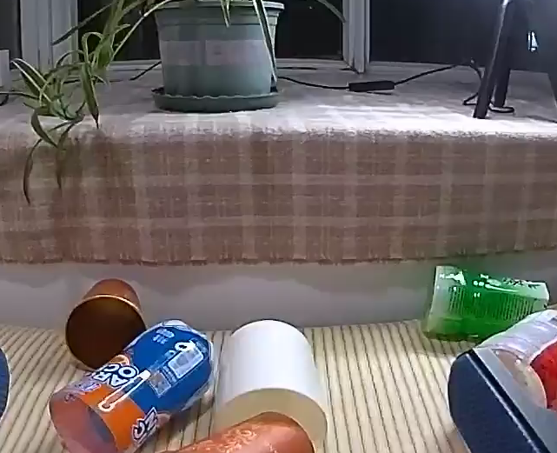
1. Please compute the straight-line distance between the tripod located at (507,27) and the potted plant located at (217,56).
About 12.8 inches, straight-line.
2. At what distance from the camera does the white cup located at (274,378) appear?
Somewhere near 12.7 inches.
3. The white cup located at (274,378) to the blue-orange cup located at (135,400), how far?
Around 3.5 inches.
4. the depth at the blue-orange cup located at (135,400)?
Depth: 12.5 inches.
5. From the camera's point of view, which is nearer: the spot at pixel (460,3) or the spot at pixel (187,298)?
The spot at pixel (187,298) is nearer.
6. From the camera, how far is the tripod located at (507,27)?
The depth is 20.9 inches.
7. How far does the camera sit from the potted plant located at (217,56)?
Estimated at 20.7 inches.
